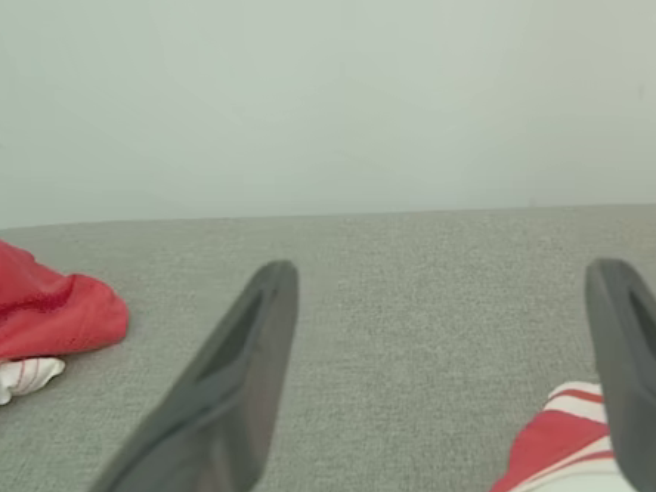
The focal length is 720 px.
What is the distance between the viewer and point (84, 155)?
0.647m

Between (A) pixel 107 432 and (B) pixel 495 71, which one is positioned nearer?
(A) pixel 107 432

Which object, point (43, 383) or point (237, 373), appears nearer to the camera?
point (237, 373)

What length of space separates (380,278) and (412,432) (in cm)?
12.3

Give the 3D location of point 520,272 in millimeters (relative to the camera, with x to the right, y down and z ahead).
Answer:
(103, 14, 372)

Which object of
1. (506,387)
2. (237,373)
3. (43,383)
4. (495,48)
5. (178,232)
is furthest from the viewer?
(495,48)

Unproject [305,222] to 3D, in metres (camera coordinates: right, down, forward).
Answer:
(-0.014, -0.015, 0.460)

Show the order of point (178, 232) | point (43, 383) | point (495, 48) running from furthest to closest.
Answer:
point (495, 48) > point (178, 232) > point (43, 383)

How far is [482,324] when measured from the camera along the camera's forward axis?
32.9 centimetres

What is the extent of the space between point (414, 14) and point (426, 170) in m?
0.133

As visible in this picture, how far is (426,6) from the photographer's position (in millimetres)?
569

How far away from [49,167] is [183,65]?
0.502ft

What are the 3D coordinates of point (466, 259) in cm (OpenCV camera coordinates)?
(7.7, 0.7, 39.1)

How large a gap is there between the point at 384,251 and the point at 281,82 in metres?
0.248

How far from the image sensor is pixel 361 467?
25.9cm

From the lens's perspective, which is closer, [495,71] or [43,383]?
[43,383]

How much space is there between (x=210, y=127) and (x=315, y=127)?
88 mm

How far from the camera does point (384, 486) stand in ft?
0.819

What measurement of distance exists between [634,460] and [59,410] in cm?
27.4

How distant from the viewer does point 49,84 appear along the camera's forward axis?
0.623 metres

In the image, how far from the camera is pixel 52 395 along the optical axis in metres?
0.319

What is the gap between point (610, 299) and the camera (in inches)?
3.73

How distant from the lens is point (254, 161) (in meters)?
0.637
